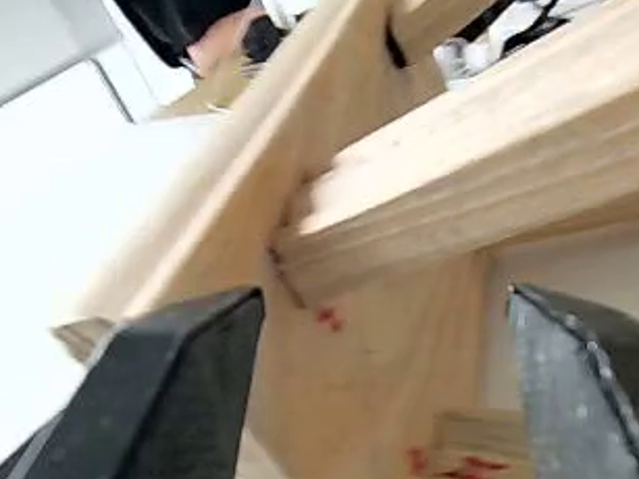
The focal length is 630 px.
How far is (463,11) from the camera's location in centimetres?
25.4

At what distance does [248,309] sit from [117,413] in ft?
0.10

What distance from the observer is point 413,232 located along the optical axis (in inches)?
4.54

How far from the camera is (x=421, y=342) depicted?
20.6cm

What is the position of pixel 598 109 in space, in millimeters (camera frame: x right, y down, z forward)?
(40, -19, 89)

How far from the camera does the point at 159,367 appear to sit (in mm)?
70

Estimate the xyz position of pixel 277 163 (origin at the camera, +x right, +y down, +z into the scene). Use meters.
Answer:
(-0.009, -0.017, 0.147)

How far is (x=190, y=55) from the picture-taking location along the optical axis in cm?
120.3

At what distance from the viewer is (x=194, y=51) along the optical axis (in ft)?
3.85

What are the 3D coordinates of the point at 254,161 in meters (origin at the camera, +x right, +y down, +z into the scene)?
(-0.014, -0.017, 0.140)

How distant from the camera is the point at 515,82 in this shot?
113 millimetres

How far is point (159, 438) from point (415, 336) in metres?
0.15

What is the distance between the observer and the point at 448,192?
4.19 inches

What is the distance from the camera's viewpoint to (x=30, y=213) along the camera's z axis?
0.62 meters
